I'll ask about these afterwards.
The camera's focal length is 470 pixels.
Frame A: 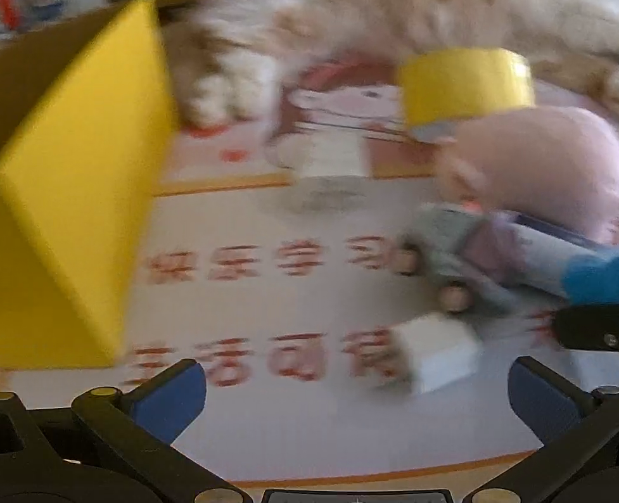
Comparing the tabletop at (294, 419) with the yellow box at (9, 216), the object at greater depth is the tabletop.
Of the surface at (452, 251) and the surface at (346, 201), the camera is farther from the surface at (346, 201).
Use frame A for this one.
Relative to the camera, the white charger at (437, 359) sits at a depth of 17.7 centimeters.
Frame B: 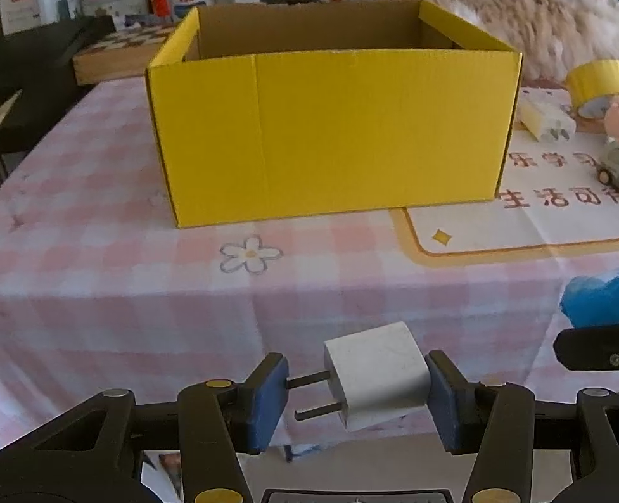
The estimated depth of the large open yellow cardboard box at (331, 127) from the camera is 28.2 centimeters.
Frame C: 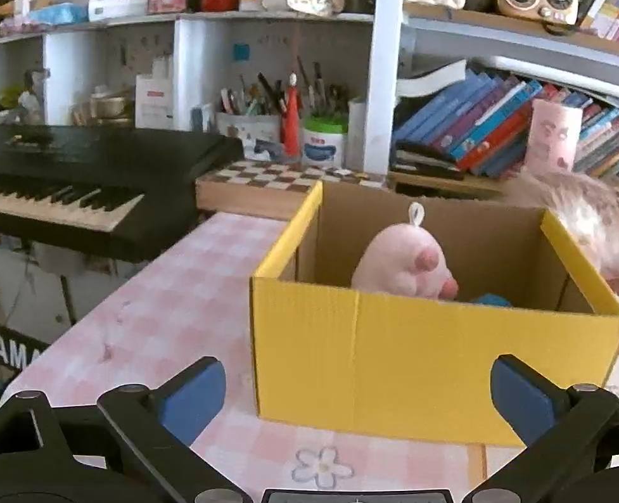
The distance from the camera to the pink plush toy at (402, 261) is 38.0 centimeters.
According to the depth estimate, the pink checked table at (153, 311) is 44.0 centimeters from the camera.
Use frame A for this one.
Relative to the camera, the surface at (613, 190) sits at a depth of 20.0 centimeters.
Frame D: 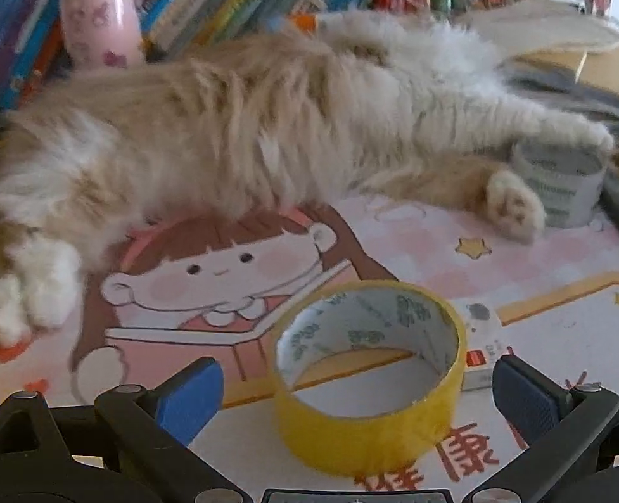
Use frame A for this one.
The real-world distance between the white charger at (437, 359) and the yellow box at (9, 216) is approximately 16.8 centimeters.
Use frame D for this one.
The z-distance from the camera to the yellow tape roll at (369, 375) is 23.0 centimeters.
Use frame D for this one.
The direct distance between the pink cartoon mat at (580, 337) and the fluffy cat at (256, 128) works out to 25.8 centimeters.
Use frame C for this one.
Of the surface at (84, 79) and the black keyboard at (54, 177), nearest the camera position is the black keyboard at (54, 177).
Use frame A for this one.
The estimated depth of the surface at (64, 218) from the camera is 17.7 centimeters.
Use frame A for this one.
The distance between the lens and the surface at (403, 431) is 18.1 centimeters.
